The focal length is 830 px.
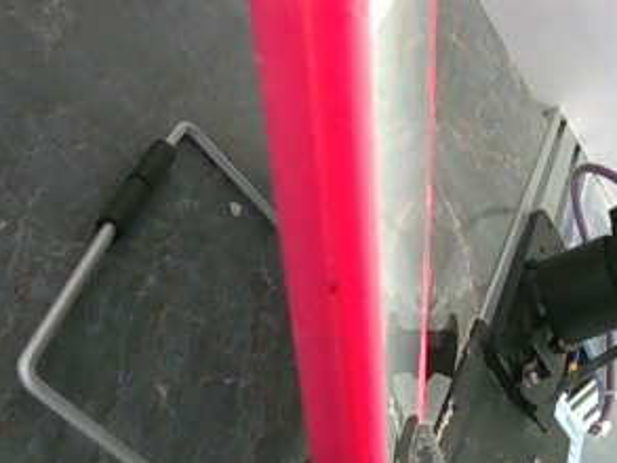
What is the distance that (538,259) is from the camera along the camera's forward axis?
1.822ft

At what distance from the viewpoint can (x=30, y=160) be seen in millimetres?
283

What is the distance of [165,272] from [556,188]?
48.8cm

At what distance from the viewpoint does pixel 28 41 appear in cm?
30.5

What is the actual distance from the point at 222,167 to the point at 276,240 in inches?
1.55

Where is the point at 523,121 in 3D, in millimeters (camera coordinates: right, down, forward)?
(186, -94, 716)

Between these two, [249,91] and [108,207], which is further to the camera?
[249,91]

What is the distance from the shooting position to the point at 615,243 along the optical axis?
509 mm

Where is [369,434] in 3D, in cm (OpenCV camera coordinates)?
(0.5, 1.6, 6.4)

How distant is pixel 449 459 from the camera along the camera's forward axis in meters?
0.406

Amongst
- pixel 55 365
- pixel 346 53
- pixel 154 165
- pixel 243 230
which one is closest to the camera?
pixel 346 53

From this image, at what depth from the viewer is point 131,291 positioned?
29.2 cm

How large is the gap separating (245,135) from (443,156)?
0.204 meters

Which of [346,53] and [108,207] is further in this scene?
[108,207]

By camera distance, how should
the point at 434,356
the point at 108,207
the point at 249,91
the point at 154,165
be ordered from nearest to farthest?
the point at 108,207 < the point at 154,165 < the point at 249,91 < the point at 434,356

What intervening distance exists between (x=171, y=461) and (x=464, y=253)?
0.291 m

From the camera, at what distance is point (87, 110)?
1.025 ft

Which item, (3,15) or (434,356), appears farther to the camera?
(434,356)

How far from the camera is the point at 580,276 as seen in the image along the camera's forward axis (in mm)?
512

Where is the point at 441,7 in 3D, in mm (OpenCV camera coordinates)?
(105, -173, 664)

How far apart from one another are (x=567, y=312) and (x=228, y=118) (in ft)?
0.867

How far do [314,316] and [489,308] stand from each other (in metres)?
0.474

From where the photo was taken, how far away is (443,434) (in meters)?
0.410
